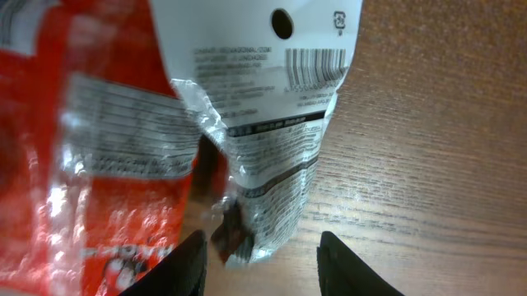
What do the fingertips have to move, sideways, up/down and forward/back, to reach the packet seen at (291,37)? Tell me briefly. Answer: 0.9 cm right, 6.8 cm up and 1.3 cm forward in the gripper frame.
